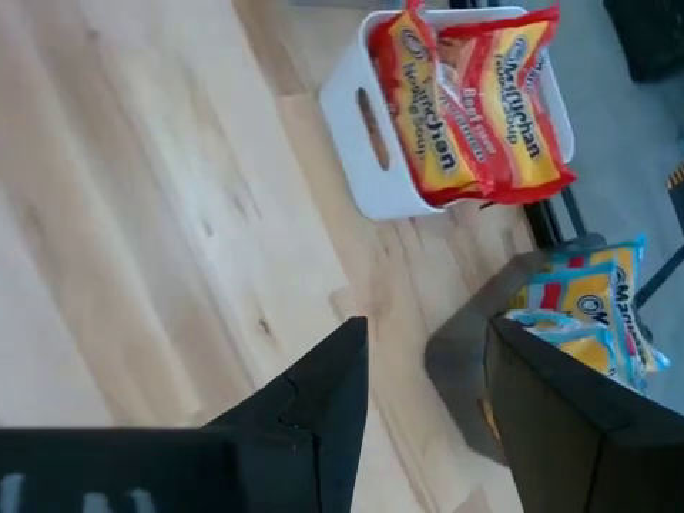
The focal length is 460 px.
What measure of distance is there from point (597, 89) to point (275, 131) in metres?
2.189

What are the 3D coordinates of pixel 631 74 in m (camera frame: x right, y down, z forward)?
(1.477, -0.928, 2.211)

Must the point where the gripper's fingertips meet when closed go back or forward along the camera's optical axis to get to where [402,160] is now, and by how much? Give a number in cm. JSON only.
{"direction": "forward", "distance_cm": 19.4}

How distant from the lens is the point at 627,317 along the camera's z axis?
348mm

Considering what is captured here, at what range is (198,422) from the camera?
0.294m

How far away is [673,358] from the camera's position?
201.2 centimetres

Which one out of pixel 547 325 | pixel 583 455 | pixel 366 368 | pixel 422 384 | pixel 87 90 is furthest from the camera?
pixel 422 384

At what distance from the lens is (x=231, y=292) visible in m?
0.315

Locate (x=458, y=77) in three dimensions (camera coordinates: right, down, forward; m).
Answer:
(0.082, -0.126, 0.318)

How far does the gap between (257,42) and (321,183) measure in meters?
0.112

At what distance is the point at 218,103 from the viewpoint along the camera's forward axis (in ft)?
1.067

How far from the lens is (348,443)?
0.079 m

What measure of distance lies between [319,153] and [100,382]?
21.3 cm

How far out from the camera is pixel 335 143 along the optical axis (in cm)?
36.5

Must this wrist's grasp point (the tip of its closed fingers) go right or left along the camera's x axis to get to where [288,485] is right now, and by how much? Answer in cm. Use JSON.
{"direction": "left", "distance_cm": 2.6}

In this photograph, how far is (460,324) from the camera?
0.415 meters

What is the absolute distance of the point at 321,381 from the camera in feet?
0.237

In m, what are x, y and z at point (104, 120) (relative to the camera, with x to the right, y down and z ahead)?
(-0.141, -0.081, 0.288)

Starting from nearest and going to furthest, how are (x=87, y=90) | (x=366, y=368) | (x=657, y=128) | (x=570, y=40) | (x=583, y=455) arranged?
(x=583, y=455) < (x=366, y=368) < (x=87, y=90) < (x=570, y=40) < (x=657, y=128)

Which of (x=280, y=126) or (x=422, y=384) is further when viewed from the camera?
(x=422, y=384)

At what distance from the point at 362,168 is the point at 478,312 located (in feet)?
0.603

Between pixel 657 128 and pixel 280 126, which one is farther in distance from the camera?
pixel 657 128

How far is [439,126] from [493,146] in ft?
0.221

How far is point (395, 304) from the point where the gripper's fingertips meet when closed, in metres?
0.277

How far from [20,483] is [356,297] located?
12.91 inches

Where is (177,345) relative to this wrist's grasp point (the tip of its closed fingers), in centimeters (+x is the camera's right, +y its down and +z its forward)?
(-12.1, 3.6, 18.6)

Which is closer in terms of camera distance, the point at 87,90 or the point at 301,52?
the point at 87,90
